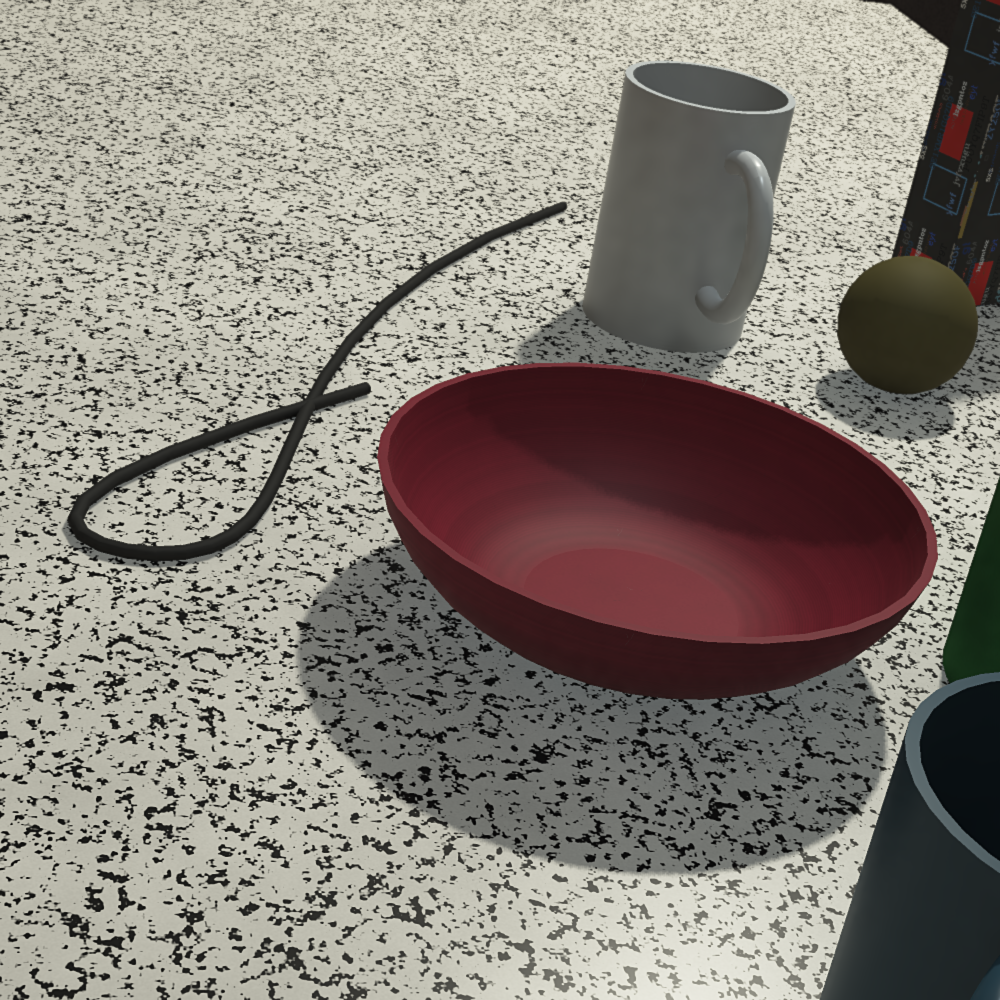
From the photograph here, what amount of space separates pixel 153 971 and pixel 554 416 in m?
0.261

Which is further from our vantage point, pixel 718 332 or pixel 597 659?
pixel 718 332

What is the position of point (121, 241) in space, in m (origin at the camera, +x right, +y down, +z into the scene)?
(-0.162, -0.111, 0.748)

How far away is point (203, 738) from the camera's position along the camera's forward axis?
458 millimetres

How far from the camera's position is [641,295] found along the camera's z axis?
28.54 inches

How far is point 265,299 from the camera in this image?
717 millimetres

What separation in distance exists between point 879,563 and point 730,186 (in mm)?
219

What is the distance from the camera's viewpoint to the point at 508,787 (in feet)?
1.506

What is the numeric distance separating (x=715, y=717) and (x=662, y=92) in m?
0.339

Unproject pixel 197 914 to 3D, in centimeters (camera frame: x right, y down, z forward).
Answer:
(-6.9, 9.5, 40.1)

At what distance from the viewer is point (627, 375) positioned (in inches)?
23.30

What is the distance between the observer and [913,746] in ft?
1.167

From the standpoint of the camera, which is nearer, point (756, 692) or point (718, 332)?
point (756, 692)

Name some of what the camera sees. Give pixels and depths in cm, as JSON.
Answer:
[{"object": "mug", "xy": [687, 205], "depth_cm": 70.3}, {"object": "bowl", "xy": [652, 527], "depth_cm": 58.2}]

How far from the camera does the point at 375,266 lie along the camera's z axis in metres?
0.767

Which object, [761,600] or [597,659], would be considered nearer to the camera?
[597,659]

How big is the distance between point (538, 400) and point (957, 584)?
15.5 centimetres

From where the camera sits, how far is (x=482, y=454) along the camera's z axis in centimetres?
57.1
